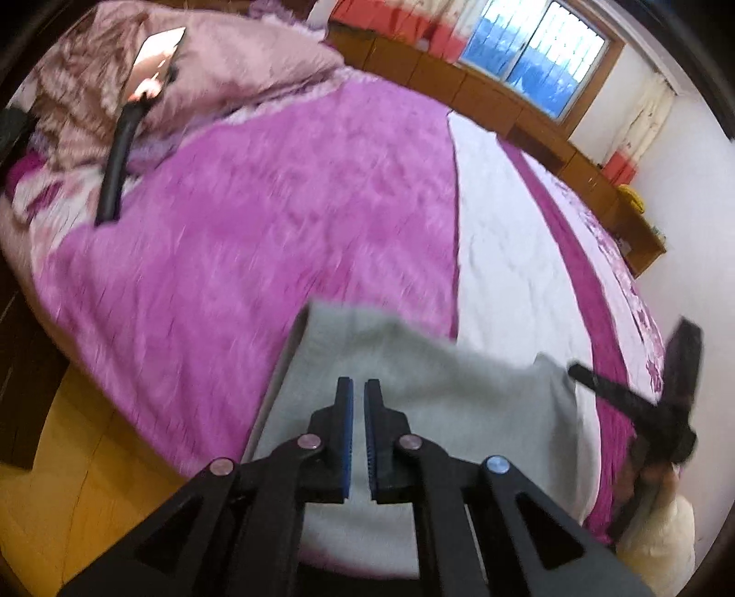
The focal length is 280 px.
1. Pixel (325, 398): less than 9 centimeters from camera? (yes/no)
No
2. Guess how far pixel (464, 132) is from the lens. Answer in a sentence.
The camera is 83.7 centimeters from pixel (464, 132).
3. camera distance: pixel (574, 372) less than pixel (548, 329)? (yes/no)
Yes
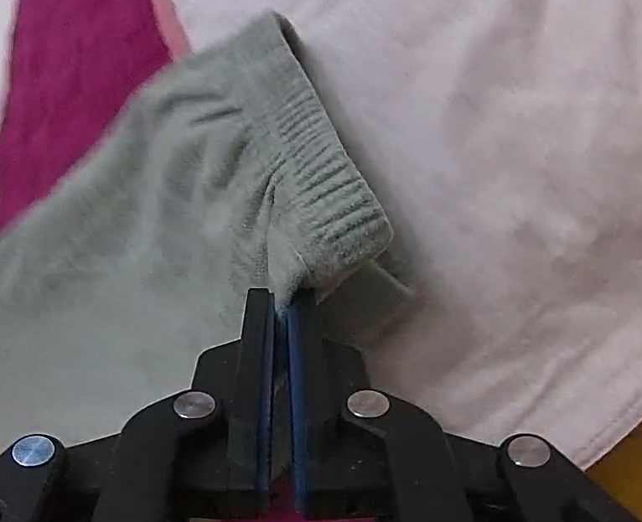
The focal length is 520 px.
4. Pixel (374, 12): less than 40 centimeters from camera? (yes/no)
Yes
5. Guess how far pixel (603, 440) is from the lens. Answer in a sentence.
The camera is 12.7 centimeters from pixel (603, 440).
6. camera distance: pixel (235, 247) less than pixel (95, 43)? (yes/no)
Yes
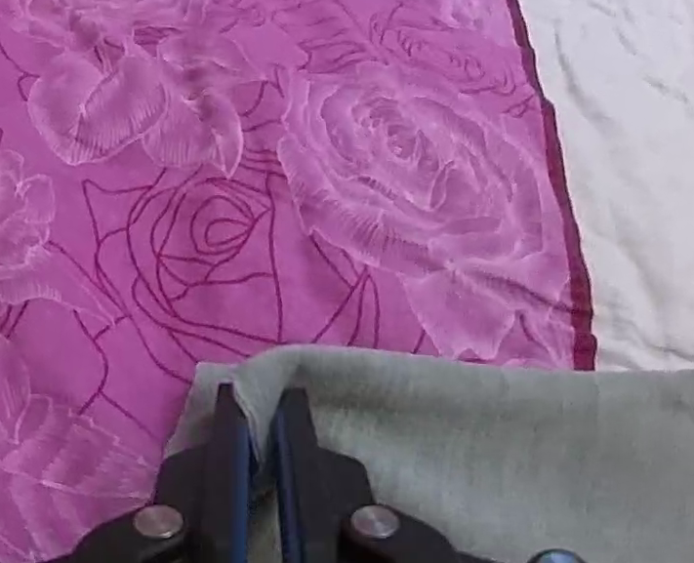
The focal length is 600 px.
7. Pixel (497, 217): less than 10 centimeters from camera? (yes/no)
No
8. Guess how far pixel (390, 461) is from the lens. Answer in a sentence.
The camera is 13.4 centimeters from pixel (390, 461).
9. camera distance: pixel (601, 35) less than pixel (457, 245)? (yes/no)
No
